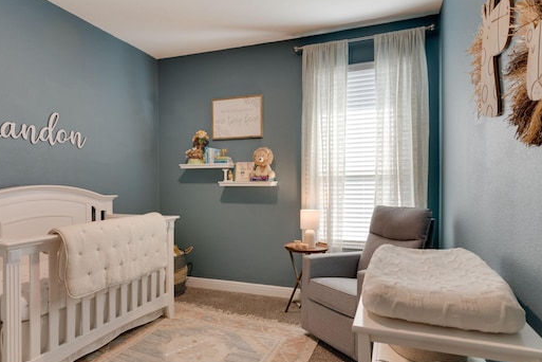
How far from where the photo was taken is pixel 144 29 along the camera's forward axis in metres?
3.12

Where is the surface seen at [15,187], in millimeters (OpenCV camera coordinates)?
(-1718, 48, 2248)

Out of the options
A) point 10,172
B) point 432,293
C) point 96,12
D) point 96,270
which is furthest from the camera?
point 96,12

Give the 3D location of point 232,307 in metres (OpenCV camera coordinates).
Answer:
(-0.35, 1.15, 3.07)

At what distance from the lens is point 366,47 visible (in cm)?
314

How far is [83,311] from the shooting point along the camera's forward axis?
2.02 metres

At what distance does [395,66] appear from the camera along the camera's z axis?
9.70ft

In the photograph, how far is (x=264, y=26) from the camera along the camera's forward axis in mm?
3116

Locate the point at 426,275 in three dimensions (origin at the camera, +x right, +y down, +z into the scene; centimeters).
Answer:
(48, 30, 107)

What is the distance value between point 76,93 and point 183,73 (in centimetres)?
124

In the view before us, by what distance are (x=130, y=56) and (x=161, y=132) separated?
85cm

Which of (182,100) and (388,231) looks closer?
(388,231)

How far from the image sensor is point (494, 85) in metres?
1.34

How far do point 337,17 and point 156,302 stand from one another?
2798 mm

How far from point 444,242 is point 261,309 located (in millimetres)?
1635

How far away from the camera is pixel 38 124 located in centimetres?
254

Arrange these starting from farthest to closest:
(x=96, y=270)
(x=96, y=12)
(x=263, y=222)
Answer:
1. (x=263, y=222)
2. (x=96, y=12)
3. (x=96, y=270)

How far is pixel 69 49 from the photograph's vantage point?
2794 mm

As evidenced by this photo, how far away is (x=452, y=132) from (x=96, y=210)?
285 centimetres

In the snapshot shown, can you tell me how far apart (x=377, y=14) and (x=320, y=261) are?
2101 millimetres

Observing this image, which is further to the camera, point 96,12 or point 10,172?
point 96,12

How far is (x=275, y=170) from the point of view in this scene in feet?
11.2

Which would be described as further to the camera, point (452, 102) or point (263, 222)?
point (263, 222)
